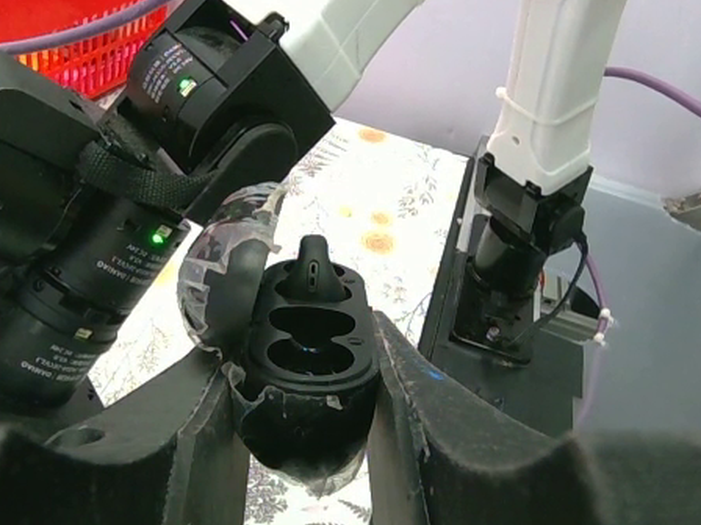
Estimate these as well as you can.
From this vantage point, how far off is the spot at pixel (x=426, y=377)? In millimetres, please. 102 millimetres
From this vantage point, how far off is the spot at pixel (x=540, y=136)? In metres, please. 0.441 metres
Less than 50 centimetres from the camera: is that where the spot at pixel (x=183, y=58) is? Yep
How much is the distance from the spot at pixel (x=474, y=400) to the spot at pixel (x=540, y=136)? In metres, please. 0.383 metres
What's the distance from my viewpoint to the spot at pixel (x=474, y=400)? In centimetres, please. 9.3 centimetres
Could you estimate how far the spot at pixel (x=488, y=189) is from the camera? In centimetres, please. 51.7 centimetres
